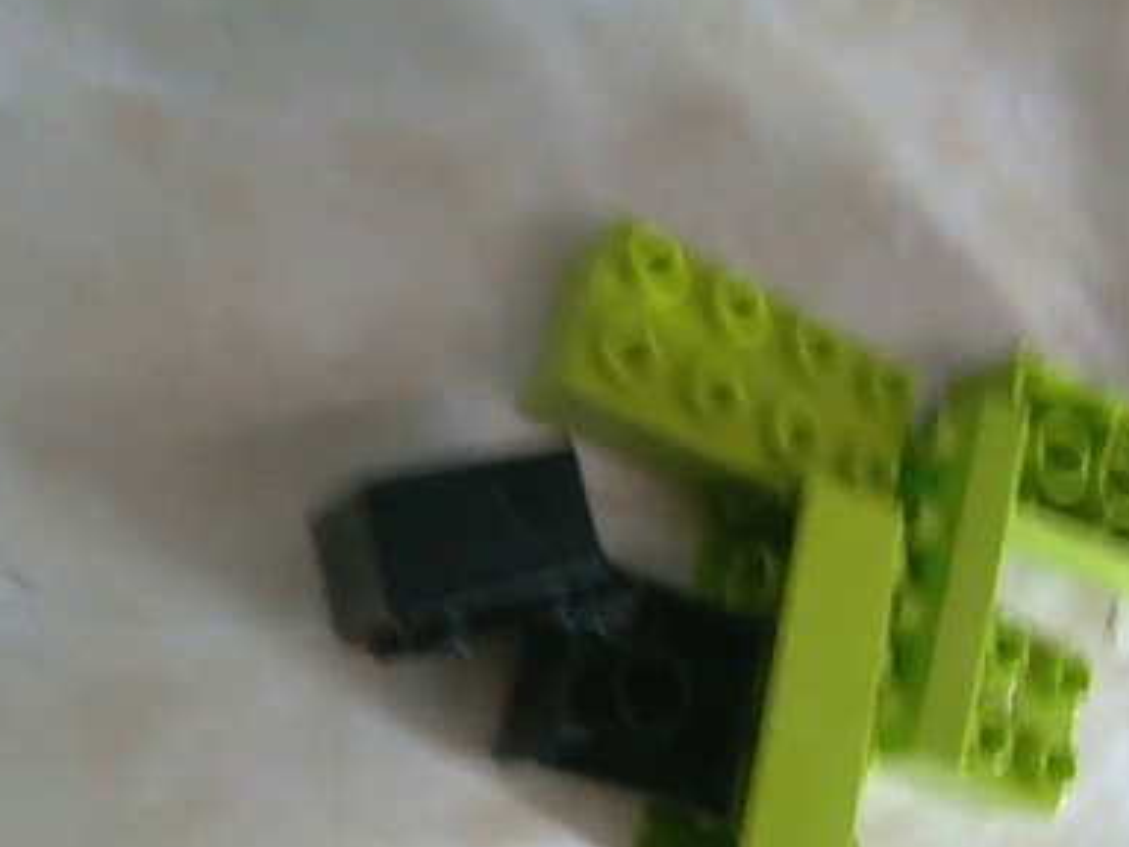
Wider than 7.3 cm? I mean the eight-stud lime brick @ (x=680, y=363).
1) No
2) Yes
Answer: 1
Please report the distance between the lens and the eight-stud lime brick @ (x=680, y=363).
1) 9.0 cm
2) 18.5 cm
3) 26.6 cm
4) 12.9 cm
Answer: 2
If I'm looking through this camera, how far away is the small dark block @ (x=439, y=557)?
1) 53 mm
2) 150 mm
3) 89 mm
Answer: 2
